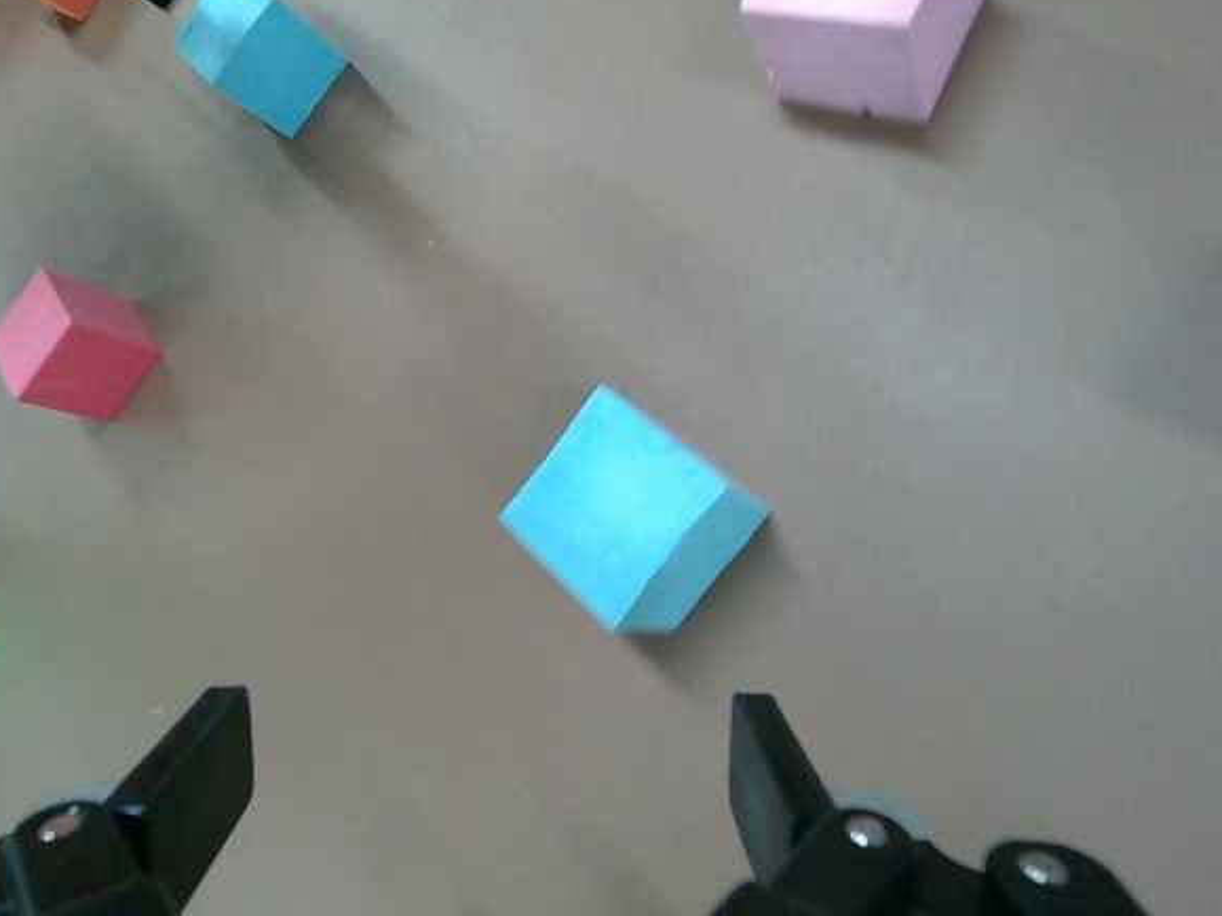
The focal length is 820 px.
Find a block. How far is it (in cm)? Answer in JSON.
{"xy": [627, 503], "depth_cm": 27.1}
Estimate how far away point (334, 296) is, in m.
0.447
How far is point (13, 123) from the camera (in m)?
0.671
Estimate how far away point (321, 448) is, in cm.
42.3
